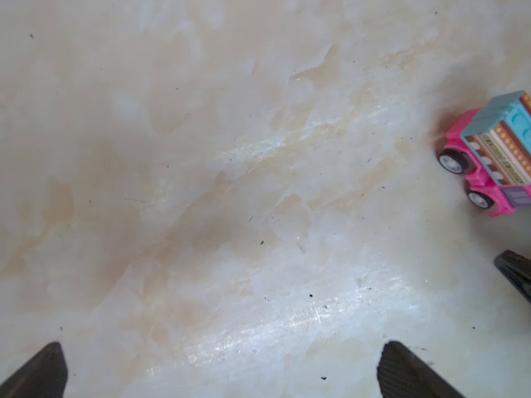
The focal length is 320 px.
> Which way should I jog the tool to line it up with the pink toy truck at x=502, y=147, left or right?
Right for the pink toy truck at x=502, y=147.
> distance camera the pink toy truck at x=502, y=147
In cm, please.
13.5 cm.
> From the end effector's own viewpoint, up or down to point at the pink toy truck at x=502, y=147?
The gripper should go up.
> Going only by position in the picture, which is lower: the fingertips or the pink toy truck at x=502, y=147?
In the picture, the fingertips appear lower than the pink toy truck at x=502, y=147.
